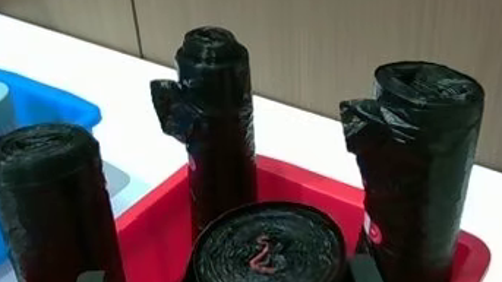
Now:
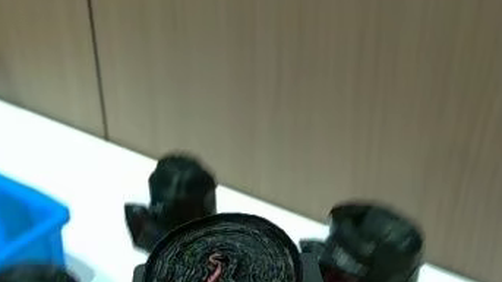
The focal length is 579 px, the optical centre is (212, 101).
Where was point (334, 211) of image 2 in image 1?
[382, 68]
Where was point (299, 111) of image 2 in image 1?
[340, 7]
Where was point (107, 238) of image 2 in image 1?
[141, 146]
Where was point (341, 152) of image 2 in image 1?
[387, 49]
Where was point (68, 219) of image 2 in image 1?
[99, 119]
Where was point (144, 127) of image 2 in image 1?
[178, 41]
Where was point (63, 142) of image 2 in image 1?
[97, 61]
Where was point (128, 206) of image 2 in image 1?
[154, 83]
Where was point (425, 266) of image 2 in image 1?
[478, 169]
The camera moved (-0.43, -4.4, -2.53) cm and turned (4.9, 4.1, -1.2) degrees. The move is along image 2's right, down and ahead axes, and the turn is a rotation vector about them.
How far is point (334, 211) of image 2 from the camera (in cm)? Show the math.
In image 1: (382, 68)
Lens distortion: small
Corrected for the turn = (382, 68) rotated by (-4.9, -4.1, 1.2) degrees = (338, 121)
Disparity in y = 121 - 211 = -90 px
Pixels from centre = 121 - 101 = 20 px
Depth = (focal length * move down - pixels from centre * move ahead) / disparity = (579 * (-4.4) - 20 * (-2.53)) / (-90) = (-2547.6 - (-50.6)) / (-90) = -2497 / (-90) = 27.7 cm
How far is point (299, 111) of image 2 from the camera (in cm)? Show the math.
In image 1: (340, 7)
Lens distortion: small
Corrected for the turn = (340, 7) rotated by (-4.9, -4.1, 1.2) degrees = (297, 60)
Disparity in y = 60 - 111 = -51 px
Pixels from centre = 60 - 101 = -41 px
Depth = (focal length * move down - pixels from centre * move ahead) / disparity = (579 * (-4.4) - (-41) * (-2.53)) / (-51) = (-2547.6 - 103.73) / (-51) = -2651.33 / (-51) = 52.0 cm
